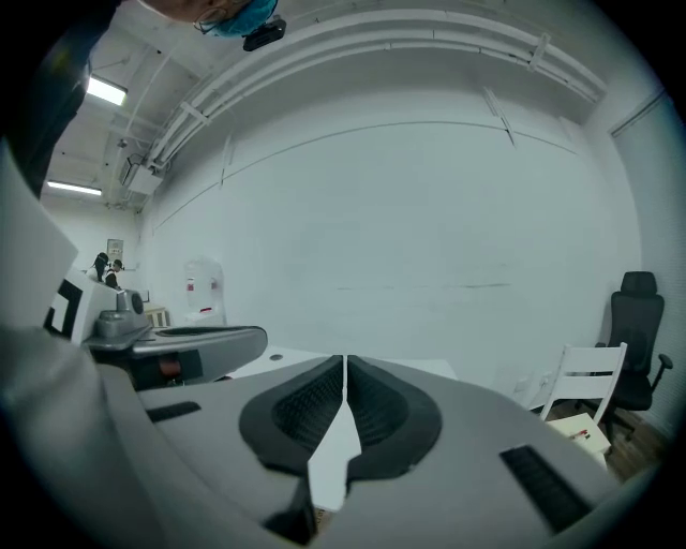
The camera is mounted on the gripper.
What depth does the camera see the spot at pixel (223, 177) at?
128.9 centimeters, roughly.
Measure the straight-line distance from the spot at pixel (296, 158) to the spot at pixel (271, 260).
Close to 78.4 centimeters.
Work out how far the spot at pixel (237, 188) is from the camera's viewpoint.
121.5 centimeters or so.
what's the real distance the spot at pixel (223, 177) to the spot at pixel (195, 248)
The distance is about 82.9 centimeters.
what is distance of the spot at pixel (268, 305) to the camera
It's 110.7 centimeters away.
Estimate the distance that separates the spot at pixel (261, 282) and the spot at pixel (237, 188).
About 92.0 centimeters.
